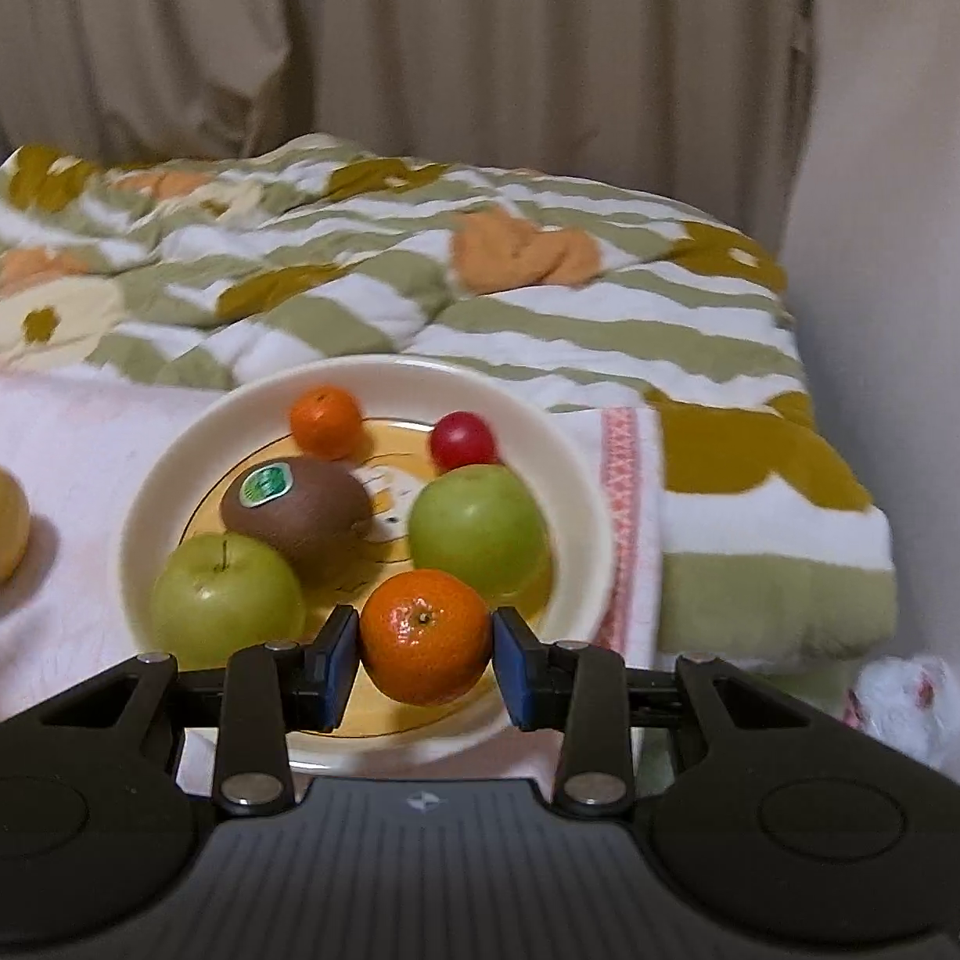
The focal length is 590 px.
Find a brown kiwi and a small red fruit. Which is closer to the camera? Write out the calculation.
Brown kiwi: at (297, 510), depth ≈ 21.0 cm
Small red fruit: at (463, 441), depth ≈ 25.8 cm
Depths: 21.0 < 25.8
Closer: brown kiwi
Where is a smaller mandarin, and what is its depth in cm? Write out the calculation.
Position in the image: (326, 422)
Edge pixels: (290, 424), (363, 421)
Span in pixels = sqrt((363 - 290)^2 + (424 - 421)^2) = 73 px
True span ≈ 3.5 cm
Depth = focal length * true span / span in pixels = 590 * 3.5 / 73 = 28.3 cm
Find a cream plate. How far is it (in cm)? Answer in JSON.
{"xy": [561, 454], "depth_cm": 24.7}
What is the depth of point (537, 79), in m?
1.023
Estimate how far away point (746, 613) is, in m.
0.349
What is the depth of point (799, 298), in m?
0.910
